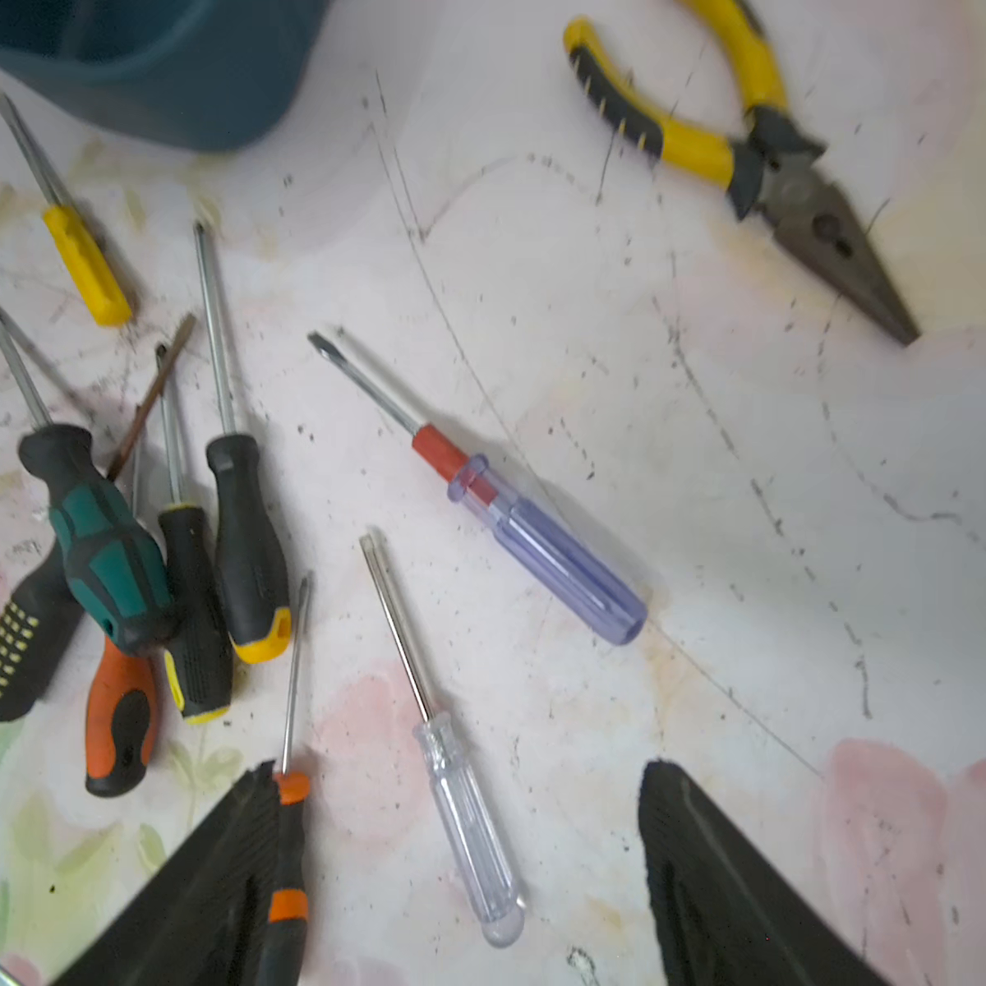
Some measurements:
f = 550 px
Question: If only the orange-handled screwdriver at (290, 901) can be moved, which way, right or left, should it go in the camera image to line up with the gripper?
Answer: right

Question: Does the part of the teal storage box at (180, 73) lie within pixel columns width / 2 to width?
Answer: no

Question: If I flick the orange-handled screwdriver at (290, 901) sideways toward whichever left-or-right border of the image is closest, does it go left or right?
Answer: left

